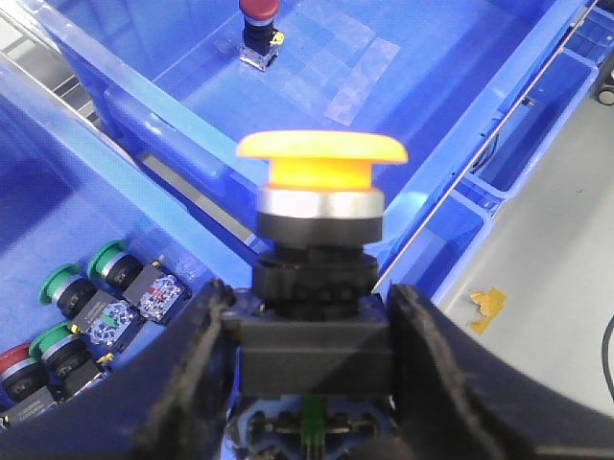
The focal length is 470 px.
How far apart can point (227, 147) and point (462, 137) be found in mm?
142

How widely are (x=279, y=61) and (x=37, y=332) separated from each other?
0.349 m

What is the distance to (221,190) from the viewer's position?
31.0 cm

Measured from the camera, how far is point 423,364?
0.089m

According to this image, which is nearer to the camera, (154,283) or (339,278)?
(339,278)

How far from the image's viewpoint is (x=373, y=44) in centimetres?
53.6

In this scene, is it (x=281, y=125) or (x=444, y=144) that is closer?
(x=444, y=144)

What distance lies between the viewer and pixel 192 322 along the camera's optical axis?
0.323 feet

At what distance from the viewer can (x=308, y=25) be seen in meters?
0.542

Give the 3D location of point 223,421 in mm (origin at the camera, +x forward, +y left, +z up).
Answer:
(104, 19, -47)

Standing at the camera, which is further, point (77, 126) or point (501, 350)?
point (501, 350)

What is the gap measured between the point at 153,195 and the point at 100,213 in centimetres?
19.6

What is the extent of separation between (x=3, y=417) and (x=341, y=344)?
341 mm

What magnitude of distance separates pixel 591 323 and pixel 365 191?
4.387 ft

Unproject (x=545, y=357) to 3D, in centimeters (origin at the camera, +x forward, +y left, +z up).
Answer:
(116.9, -58.5, -36.8)

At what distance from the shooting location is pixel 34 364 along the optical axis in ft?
1.151

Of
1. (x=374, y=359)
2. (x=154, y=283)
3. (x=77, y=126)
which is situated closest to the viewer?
(x=374, y=359)

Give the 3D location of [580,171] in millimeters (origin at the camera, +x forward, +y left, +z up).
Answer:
(1397, -804, 111)

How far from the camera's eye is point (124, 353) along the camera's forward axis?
14.89 inches

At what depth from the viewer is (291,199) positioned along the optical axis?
10.1 centimetres

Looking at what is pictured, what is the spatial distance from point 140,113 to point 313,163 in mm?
238

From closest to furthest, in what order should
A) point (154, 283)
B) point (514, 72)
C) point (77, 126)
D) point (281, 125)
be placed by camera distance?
point (77, 126)
point (514, 72)
point (154, 283)
point (281, 125)

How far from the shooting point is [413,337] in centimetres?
9.5
